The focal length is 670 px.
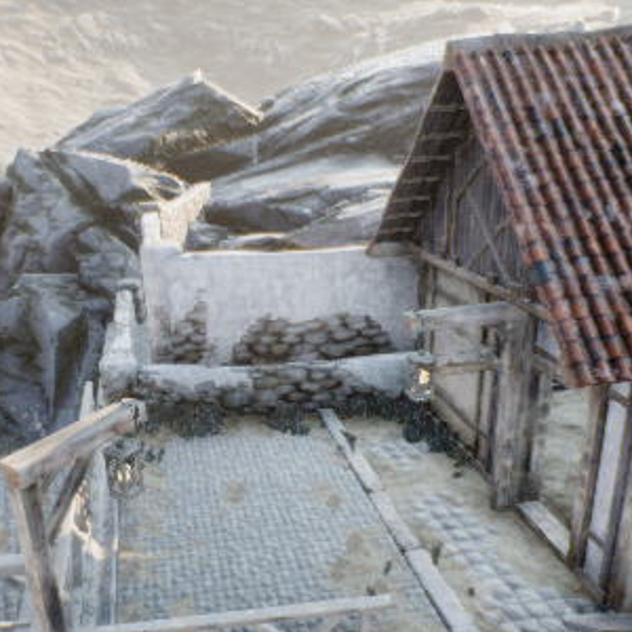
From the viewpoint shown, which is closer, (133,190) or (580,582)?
(580,582)

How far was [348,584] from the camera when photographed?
27.1 ft

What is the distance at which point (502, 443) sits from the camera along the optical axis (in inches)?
373

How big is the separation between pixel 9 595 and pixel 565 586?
10178mm

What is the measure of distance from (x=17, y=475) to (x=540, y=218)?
5678 mm

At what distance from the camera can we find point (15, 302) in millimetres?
18736

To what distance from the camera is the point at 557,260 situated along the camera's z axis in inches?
286

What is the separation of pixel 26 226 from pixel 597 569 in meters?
18.0

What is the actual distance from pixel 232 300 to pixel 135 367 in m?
2.24

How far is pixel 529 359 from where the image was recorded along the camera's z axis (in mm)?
9152

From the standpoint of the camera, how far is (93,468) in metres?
10.5

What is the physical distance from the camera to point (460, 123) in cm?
971

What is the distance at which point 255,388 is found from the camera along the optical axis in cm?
1269

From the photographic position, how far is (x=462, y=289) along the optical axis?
11.0 meters

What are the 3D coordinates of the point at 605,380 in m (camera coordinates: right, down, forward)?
(2.55, 0.62, 6.68)

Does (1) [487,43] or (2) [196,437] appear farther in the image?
(2) [196,437]

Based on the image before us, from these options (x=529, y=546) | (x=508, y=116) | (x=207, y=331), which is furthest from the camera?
(x=207, y=331)

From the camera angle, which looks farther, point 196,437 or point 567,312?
point 196,437

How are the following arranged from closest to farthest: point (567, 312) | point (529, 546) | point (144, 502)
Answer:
1. point (567, 312)
2. point (529, 546)
3. point (144, 502)

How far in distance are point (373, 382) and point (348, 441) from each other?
1.82 meters

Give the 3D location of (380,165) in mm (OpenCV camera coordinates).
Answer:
(1901, -4897, 23618)

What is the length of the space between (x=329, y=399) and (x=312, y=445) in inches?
55.5

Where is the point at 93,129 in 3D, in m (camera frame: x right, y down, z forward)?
(-9.77, -8.07, 28.79)
